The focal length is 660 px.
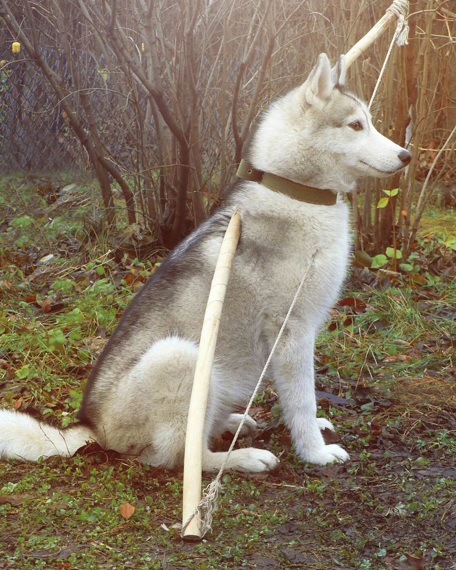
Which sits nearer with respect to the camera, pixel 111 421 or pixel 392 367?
pixel 111 421

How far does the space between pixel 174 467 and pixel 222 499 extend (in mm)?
299

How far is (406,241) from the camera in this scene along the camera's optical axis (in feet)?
17.7

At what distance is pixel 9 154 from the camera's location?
7909 mm

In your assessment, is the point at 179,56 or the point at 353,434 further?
the point at 179,56

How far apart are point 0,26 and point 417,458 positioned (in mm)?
6978

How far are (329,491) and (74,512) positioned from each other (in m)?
1.07

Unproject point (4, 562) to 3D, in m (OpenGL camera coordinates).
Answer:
(-0.75, -0.94, -2.23)

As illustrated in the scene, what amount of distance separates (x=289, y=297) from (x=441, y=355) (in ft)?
5.05

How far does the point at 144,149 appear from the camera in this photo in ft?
18.7

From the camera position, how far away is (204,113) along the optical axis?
5.80 m

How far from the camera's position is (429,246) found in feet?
19.7

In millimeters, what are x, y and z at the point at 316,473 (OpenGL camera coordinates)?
(403, -860, -3016)

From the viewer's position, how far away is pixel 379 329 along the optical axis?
4577 millimetres

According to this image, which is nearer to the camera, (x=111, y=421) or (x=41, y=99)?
(x=111, y=421)

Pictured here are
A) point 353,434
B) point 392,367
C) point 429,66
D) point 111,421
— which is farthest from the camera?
point 429,66

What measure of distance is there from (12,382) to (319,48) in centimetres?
389

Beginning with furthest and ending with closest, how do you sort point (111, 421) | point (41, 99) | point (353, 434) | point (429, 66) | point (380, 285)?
1. point (41, 99)
2. point (429, 66)
3. point (380, 285)
4. point (353, 434)
5. point (111, 421)

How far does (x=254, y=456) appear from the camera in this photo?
9.95 feet

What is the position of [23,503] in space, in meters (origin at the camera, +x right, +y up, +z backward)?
(-0.82, -0.87, -2.64)

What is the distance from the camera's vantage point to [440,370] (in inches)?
157

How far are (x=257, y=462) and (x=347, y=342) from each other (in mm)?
1609

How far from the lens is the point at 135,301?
3114 millimetres
